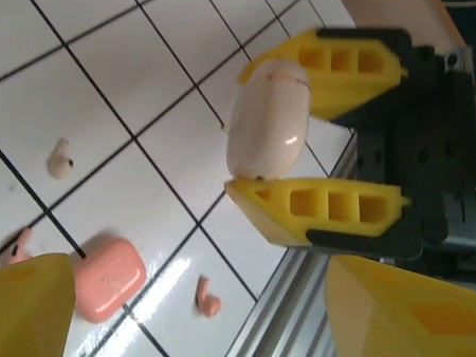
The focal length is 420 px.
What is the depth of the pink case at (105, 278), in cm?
30.6
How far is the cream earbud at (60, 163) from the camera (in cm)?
33.9
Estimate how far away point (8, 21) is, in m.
0.332
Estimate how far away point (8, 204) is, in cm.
29.4
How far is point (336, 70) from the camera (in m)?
0.176
